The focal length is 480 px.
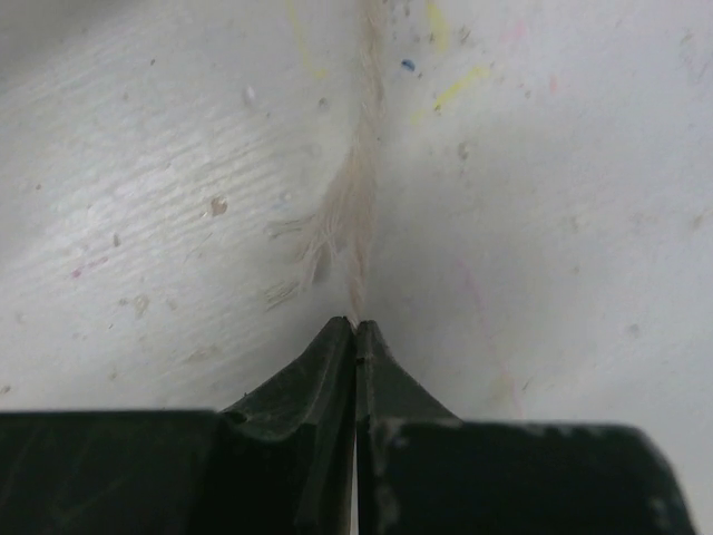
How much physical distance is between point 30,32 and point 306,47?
0.245 feet

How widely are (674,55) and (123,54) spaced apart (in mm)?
174

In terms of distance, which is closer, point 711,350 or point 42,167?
point 42,167

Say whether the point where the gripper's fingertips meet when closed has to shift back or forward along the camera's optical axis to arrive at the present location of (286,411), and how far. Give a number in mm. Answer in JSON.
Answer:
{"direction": "back", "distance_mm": 72}

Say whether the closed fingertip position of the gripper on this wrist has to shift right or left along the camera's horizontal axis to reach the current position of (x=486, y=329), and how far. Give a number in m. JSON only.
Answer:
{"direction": "right", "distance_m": 0.044}

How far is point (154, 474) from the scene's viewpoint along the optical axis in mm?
31

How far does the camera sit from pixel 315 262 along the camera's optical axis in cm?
15.0

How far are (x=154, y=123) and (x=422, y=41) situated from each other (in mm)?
83

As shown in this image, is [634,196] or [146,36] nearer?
[146,36]

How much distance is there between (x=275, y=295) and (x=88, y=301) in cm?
5.4

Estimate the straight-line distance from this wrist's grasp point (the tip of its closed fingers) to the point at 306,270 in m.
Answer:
0.023

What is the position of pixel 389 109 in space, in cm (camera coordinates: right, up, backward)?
(1.0, 4.8, -14.8)

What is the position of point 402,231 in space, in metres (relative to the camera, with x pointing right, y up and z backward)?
(0.015, 0.011, -0.152)

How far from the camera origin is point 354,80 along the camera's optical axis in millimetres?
146

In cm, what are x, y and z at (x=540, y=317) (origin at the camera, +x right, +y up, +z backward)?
(6.3, -1.7, -16.1)

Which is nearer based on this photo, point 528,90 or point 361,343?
point 361,343

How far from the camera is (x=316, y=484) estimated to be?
0.223ft

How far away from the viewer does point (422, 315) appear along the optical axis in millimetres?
156

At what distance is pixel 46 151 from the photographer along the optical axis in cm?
13.7

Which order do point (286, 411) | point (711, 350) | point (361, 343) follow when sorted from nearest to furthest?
point (286, 411) < point (361, 343) < point (711, 350)

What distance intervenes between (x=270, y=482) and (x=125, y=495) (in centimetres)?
2.0

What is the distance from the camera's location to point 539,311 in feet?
0.529

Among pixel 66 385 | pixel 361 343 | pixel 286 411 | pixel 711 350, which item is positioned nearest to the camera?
pixel 286 411

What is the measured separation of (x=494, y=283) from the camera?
0.158m

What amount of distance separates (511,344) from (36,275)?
0.148 meters

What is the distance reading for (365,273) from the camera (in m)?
0.152

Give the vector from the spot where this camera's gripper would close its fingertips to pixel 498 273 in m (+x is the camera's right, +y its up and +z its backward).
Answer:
(0.047, 0.017, -0.008)
